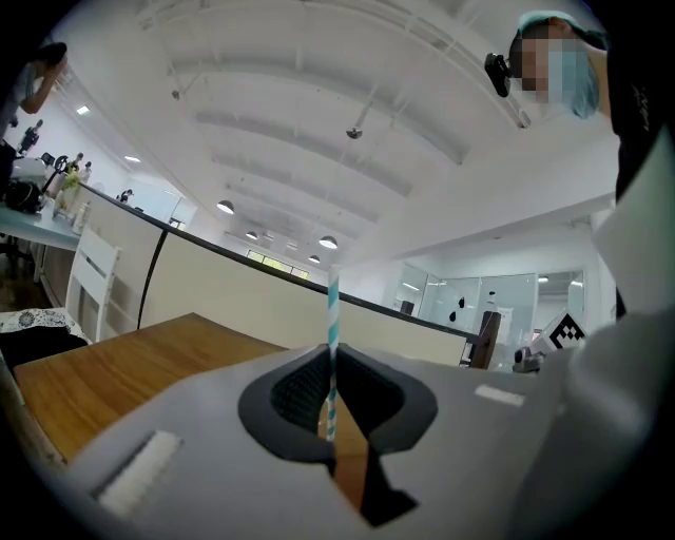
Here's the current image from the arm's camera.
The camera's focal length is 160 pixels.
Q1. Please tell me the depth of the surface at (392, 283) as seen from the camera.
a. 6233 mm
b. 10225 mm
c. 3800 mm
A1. c. 3800 mm

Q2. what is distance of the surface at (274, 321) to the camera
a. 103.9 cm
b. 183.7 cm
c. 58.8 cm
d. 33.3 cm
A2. c. 58.8 cm

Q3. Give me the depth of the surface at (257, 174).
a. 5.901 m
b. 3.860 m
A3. b. 3.860 m

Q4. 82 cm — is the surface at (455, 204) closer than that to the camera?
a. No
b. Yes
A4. a. No

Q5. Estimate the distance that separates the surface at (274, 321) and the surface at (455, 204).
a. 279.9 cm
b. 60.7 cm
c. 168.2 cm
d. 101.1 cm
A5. a. 279.9 cm

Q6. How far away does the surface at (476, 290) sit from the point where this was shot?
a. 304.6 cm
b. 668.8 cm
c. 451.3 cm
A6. a. 304.6 cm

